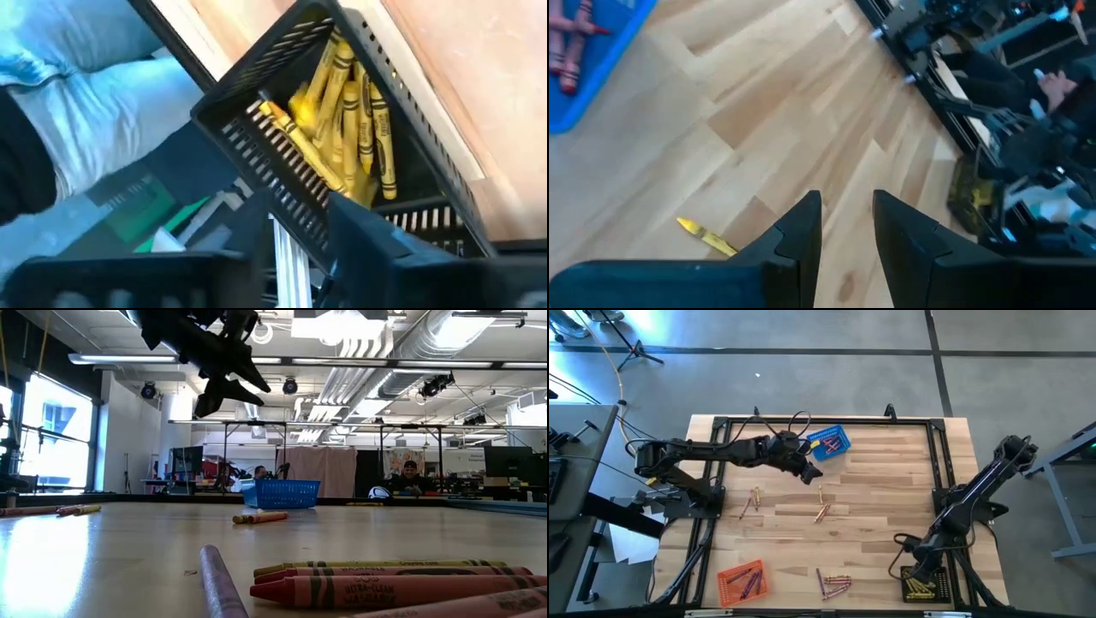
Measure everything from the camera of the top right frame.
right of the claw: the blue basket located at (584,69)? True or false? false
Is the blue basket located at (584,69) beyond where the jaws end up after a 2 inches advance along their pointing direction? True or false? true
